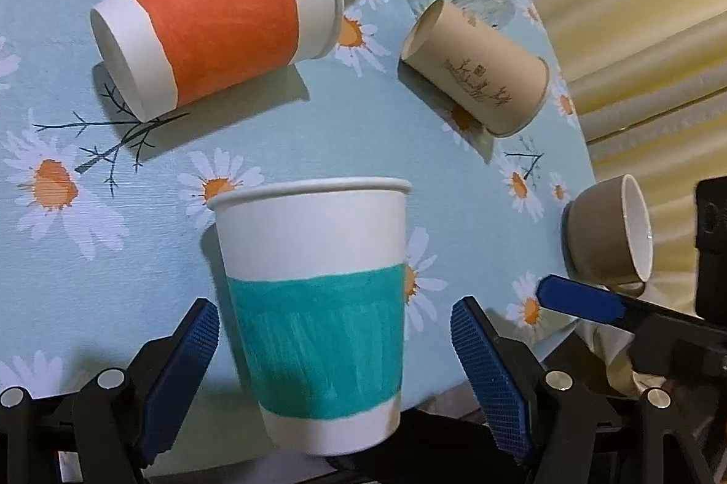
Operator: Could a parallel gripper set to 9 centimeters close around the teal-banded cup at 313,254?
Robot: Yes.
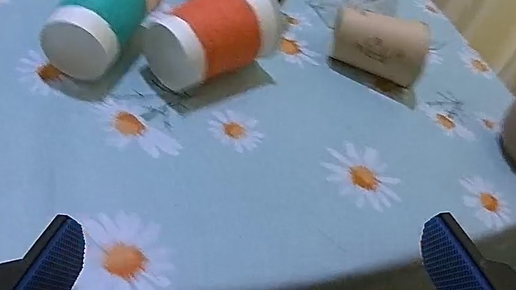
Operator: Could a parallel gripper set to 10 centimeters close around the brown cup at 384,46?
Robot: Yes.
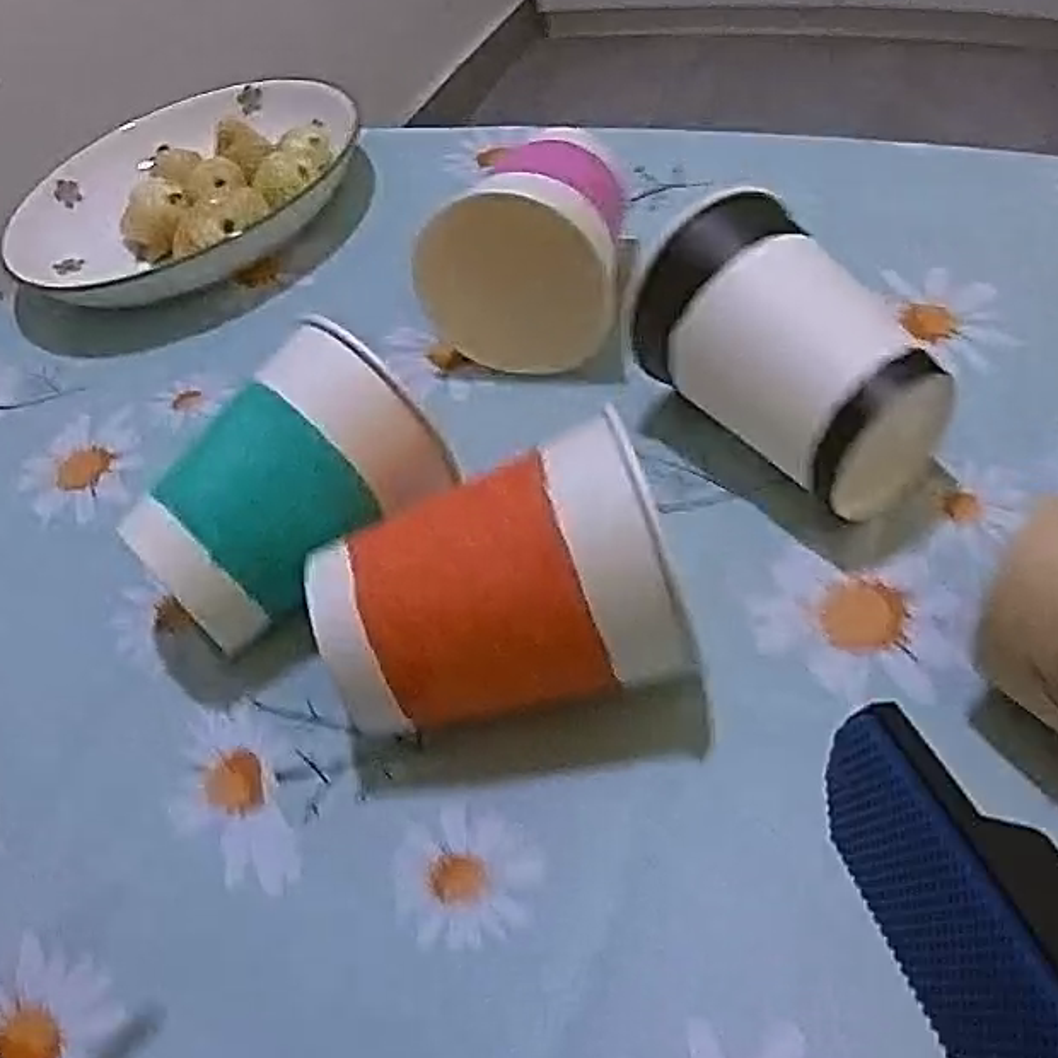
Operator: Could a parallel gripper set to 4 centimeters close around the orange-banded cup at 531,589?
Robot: No.
